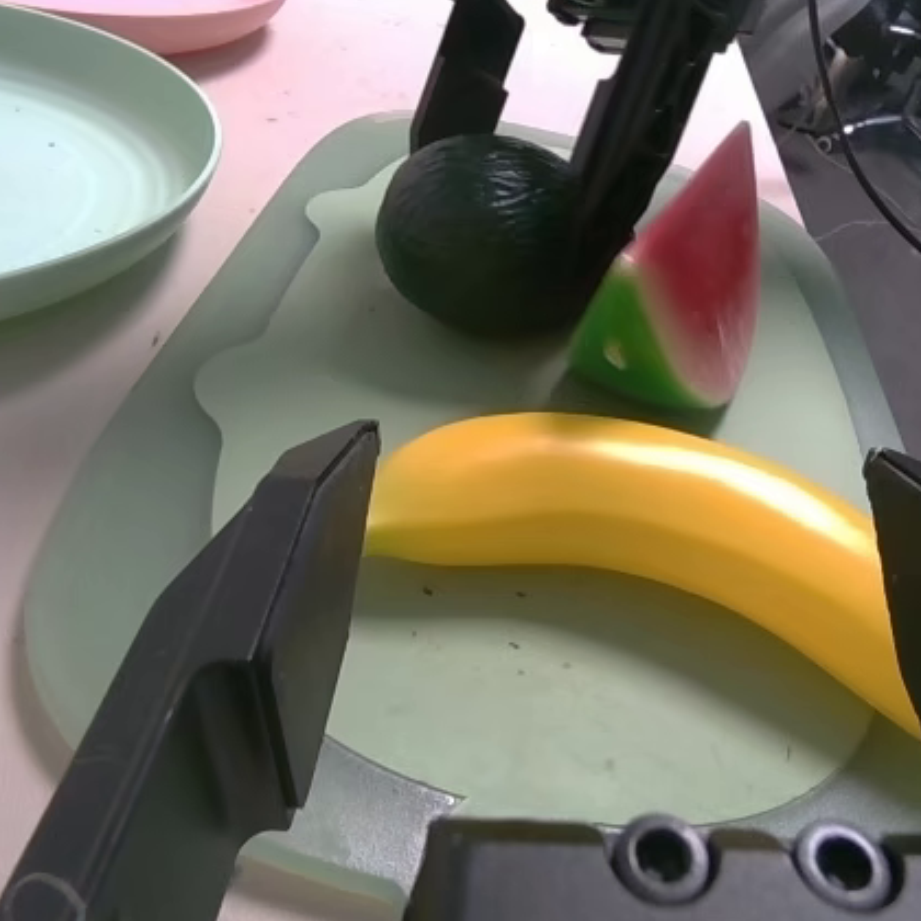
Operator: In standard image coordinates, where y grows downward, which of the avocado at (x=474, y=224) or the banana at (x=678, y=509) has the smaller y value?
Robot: The avocado.
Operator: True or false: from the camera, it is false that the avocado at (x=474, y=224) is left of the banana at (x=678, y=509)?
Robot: False.
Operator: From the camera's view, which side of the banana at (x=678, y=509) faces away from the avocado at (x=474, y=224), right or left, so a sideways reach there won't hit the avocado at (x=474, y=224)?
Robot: Right.
